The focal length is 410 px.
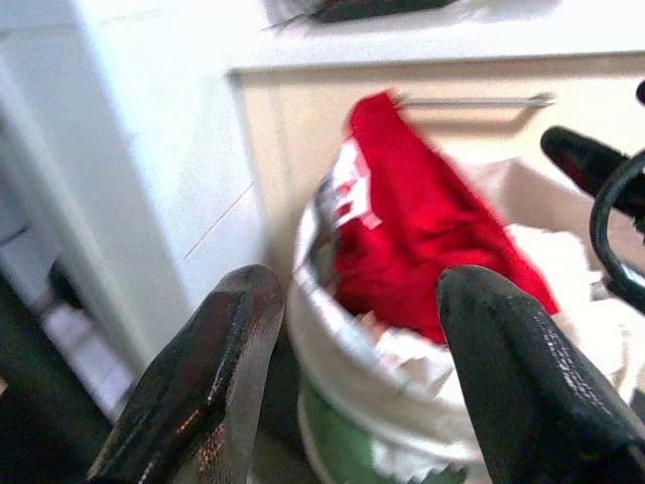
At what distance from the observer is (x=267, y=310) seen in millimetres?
88

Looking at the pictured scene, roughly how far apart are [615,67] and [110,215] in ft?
1.95

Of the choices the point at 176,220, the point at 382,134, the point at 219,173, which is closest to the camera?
the point at 382,134

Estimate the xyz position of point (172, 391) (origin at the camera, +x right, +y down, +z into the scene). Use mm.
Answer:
(-23, 21, 60)

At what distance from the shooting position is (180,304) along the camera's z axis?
1.765 feet

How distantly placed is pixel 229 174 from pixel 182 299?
19.3 centimetres

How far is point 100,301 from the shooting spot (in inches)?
22.25

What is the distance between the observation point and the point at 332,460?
408 millimetres

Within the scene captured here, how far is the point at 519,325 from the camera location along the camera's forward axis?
2.66 inches

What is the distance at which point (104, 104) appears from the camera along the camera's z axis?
0.38m

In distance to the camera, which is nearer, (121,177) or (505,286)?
(505,286)

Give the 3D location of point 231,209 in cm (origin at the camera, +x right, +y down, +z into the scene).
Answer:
(-14.7, -5.9, 61.2)

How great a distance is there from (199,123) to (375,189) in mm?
264

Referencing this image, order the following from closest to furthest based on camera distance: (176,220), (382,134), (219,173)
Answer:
(382,134)
(176,220)
(219,173)

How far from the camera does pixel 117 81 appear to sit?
38.8 cm

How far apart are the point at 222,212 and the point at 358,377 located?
0.36 metres

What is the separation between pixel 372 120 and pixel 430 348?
0.24 metres

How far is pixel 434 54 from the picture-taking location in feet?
1.56

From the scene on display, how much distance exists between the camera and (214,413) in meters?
0.06

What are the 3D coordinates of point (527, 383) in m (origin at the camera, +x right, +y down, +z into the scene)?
(0.030, 0.021, 0.062)

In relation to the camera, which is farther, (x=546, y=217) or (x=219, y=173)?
(x=219, y=173)

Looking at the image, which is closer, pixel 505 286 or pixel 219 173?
pixel 505 286

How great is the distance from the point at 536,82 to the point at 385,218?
26.8 cm
